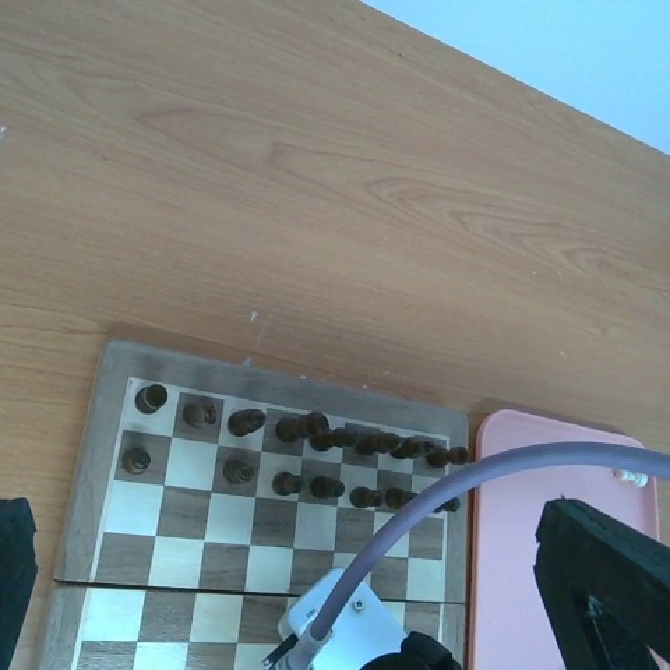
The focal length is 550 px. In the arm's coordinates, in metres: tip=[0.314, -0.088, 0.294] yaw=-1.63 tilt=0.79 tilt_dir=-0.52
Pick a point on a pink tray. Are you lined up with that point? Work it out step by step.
Pink tray: pixel (512, 635)
Where the gripper would land if lowered straight down: (109, 495)
Error right in the picture ≈ 0.326 m
Error up in the picture ≈ -0.113 m
Picture right, in the arm's axes = (cos(yaw), sin(yaw)) = (cos(-1.63), sin(-1.63)) = (-0.059, -0.998)
Picture up, in the arm's axes = (-sin(yaw), cos(yaw)) = (0.998, -0.059)
Move = error right · picture right + error up · picture up = 0.326 · (-0.059, -0.998) + (-0.113) · (0.998, -0.059) = (-0.132, -0.319) m
New position = tip + move = (0.314, -0.088) + (-0.132, -0.319) = (0.182, -0.407) m
Distance to move = √((-0.132)² + (-0.319)²) = 0.345 m
Lined up (within 0.02 m)? 0.345 ≥ 0.02, so no
